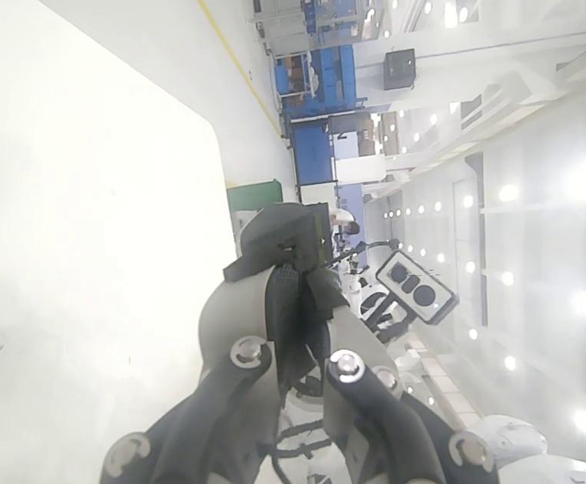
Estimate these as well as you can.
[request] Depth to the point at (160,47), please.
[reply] 2.18 m
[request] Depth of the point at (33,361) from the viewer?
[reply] 0.29 m
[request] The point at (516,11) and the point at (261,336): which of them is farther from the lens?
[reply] the point at (516,11)
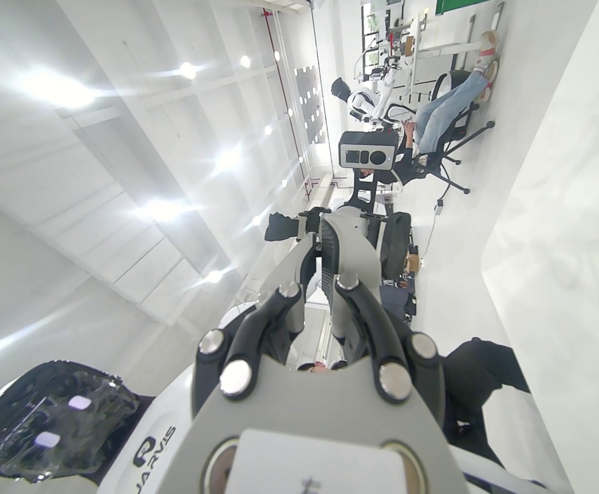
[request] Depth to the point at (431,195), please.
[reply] 3.39 m
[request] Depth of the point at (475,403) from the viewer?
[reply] 0.88 m
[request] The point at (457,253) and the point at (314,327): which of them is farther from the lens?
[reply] the point at (314,327)
